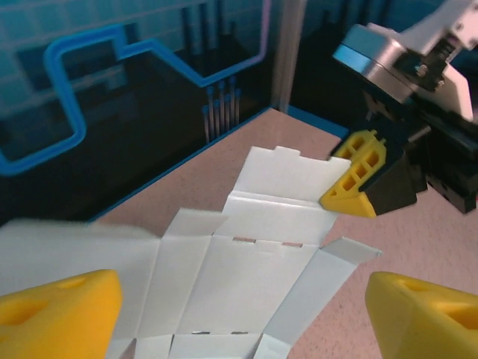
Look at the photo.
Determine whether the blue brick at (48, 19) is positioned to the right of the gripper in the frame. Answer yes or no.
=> No
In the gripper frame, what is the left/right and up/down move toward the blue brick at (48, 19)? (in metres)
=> left 0.248, up 0.088
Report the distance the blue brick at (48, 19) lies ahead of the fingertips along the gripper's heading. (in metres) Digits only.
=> 0.344
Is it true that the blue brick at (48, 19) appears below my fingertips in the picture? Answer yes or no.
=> No
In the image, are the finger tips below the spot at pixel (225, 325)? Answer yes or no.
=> No
